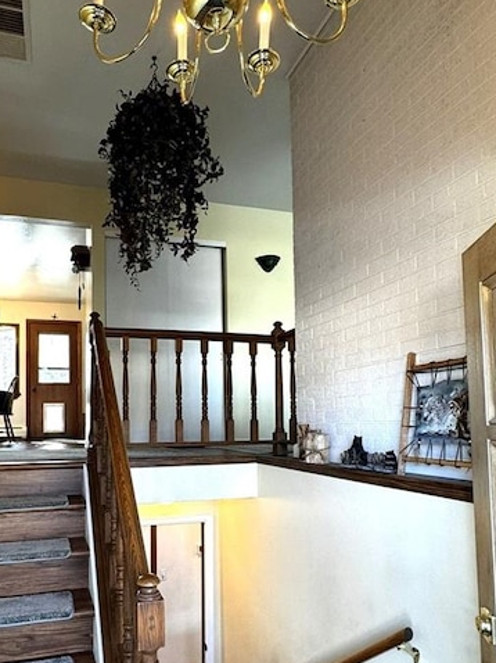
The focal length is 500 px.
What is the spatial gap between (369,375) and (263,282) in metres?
3.45

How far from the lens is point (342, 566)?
249 cm

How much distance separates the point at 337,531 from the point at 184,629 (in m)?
4.16

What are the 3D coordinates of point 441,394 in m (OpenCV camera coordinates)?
(0.80, 0.29, 2.25)

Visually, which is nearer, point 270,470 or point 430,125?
point 430,125

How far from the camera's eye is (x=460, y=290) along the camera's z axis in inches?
89.6

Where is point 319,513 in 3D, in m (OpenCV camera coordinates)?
(0.38, 1.02, 2.73)

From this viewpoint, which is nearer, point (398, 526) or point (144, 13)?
point (398, 526)

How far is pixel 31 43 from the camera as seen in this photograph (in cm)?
335

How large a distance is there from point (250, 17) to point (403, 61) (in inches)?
45.5

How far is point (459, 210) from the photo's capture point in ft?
7.64

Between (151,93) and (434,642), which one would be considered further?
(151,93)

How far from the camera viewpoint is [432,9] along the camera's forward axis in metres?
2.58

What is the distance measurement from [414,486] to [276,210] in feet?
15.2

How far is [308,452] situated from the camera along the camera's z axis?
299 cm

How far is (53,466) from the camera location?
275 centimetres

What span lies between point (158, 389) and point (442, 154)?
3.61 metres

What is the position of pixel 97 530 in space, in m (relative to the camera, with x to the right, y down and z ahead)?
(-0.71, 0.94, 2.18)

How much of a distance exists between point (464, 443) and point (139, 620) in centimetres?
149

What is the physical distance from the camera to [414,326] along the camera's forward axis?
8.24 feet

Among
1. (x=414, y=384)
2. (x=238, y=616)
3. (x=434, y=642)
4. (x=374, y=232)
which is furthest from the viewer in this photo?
(x=238, y=616)

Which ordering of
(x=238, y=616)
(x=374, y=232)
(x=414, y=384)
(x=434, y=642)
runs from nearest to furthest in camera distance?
(x=434, y=642) < (x=414, y=384) < (x=374, y=232) < (x=238, y=616)

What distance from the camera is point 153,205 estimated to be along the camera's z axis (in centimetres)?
288
